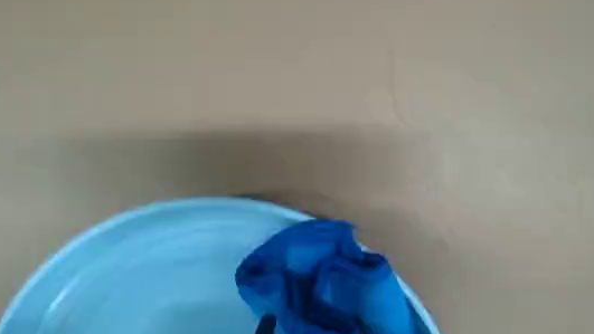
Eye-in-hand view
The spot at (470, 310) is 0 cm above the table.
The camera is 19 cm above the table.
